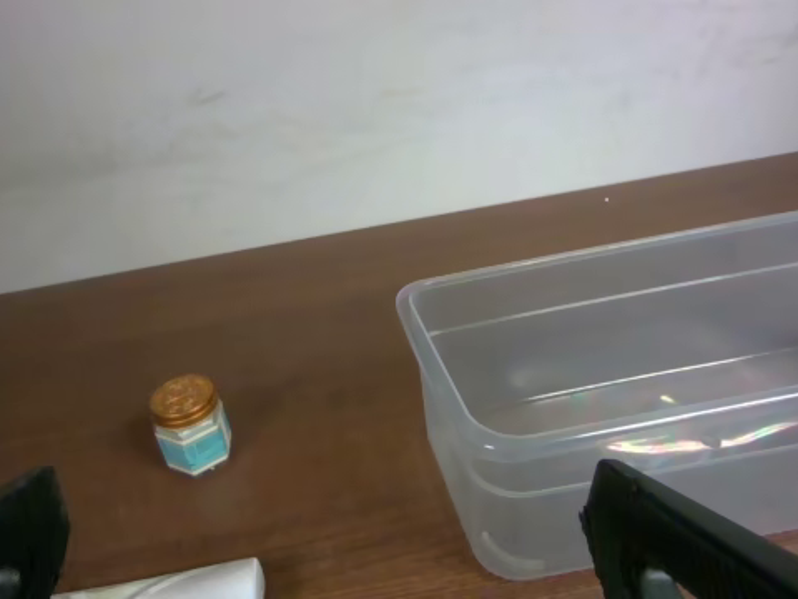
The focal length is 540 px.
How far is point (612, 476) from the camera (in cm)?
8.7
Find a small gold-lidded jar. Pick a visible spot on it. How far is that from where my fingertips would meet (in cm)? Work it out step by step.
Where the fingertips would meet: at (325, 492), depth ~ 9.5 cm
Small gold-lidded jar: at (192, 426), depth ~ 31.4 cm
Ahead = object depth - fingertip depth = 31.4 - 9.5 = 21.9 cm
Right of the fingertips ~ -8.0 cm
Down from the fingertips ~ 4.0 cm
Straight-line distance = sqrt(ahead**2 + right**2 + down**2) = sqrt(21.9**2 + (-8.0)**2 + 4.0**2) = 23.7 cm
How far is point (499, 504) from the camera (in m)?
0.219
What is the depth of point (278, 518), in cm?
29.8
